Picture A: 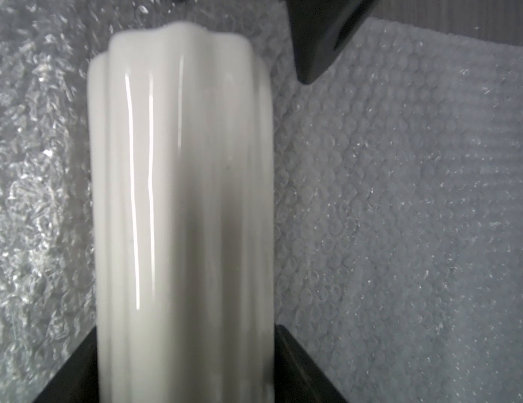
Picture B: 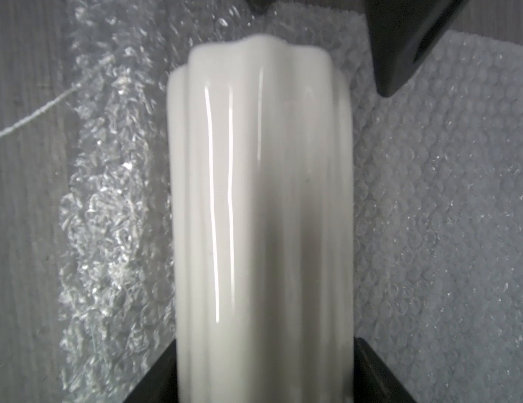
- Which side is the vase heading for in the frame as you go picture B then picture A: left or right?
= left
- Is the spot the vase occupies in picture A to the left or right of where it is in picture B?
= left
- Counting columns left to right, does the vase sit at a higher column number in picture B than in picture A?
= yes
